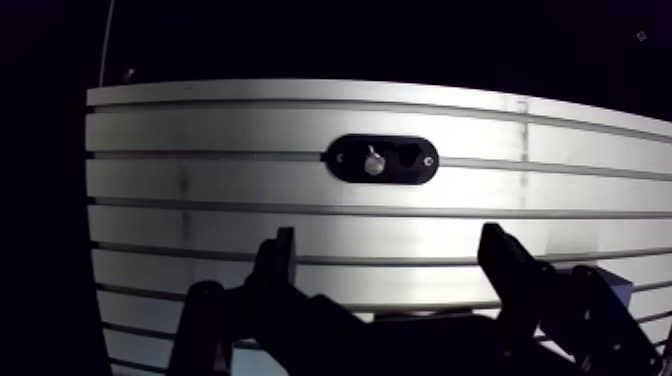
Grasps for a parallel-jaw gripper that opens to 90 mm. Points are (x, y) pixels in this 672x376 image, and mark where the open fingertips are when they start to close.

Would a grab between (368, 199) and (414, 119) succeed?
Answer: Yes

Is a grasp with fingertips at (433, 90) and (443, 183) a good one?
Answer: No

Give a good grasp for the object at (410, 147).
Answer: [[381, 206], [385, 112]]

